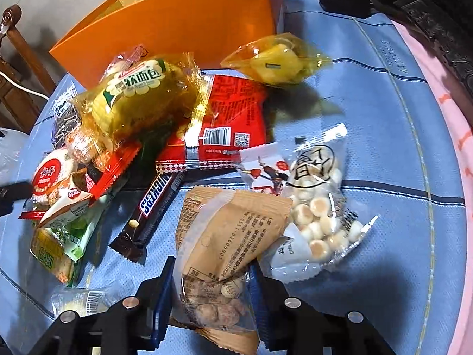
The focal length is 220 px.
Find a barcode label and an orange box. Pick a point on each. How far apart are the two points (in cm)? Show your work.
Barcode label: at (214, 136), depth ≈ 14.9 cm
Orange box: at (167, 24), depth ≈ 16.4 cm
Offset across the image ≈ 14.9 cm
Depth offset = 16.4 - 14.9 = 1.5 cm
Straight-line distance = √(offset across the image² + depth offset²) = √(14.9² + 1.5²) = 15.0 cm
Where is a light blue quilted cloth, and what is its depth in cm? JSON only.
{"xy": [384, 287], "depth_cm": 11.2}
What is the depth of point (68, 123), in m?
0.236
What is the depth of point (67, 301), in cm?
14.2
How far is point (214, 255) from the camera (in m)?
0.098
